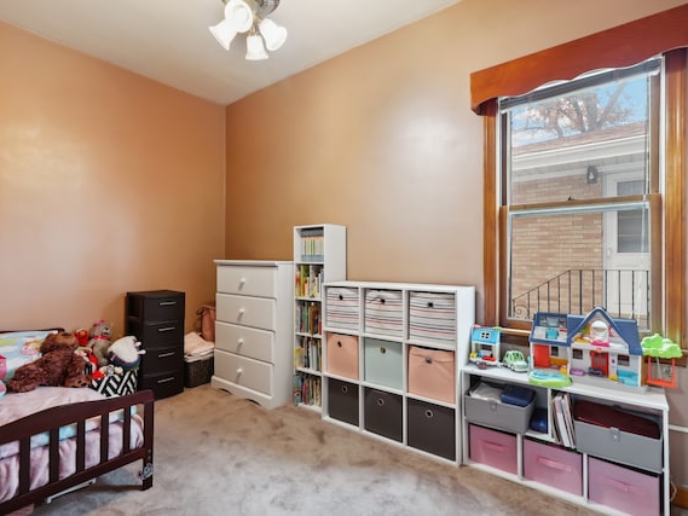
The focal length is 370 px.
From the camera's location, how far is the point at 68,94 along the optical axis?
2.92 metres

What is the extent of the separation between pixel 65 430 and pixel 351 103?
280 centimetres

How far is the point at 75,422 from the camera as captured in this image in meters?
1.64

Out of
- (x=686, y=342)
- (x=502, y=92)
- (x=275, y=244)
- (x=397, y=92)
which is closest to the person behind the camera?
(x=686, y=342)

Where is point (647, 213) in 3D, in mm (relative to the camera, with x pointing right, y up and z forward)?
(1558, 230, 1951)

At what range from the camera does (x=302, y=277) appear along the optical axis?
2965 mm

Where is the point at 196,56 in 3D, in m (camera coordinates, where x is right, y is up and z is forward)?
(-1.24, 1.69, 3.06)

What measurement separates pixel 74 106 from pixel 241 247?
185cm

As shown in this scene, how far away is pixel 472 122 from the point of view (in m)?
2.41

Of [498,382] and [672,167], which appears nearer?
[672,167]

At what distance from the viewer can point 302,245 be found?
3.01m

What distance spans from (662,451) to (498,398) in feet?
2.24

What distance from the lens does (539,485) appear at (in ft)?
6.34

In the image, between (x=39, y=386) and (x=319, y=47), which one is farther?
(x=319, y=47)

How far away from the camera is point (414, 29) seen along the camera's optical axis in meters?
2.66

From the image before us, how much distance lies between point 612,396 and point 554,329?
41 centimetres

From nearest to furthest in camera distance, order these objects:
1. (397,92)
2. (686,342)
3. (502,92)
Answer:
1. (686,342)
2. (502,92)
3. (397,92)

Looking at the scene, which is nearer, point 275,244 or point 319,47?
point 319,47

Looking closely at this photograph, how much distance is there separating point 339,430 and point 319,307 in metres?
0.89

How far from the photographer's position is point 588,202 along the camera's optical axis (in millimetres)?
2112

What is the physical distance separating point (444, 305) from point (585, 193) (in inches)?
40.1

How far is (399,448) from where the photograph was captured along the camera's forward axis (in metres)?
2.31

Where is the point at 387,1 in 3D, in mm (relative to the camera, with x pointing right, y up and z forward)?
(284, 1693, 2450)
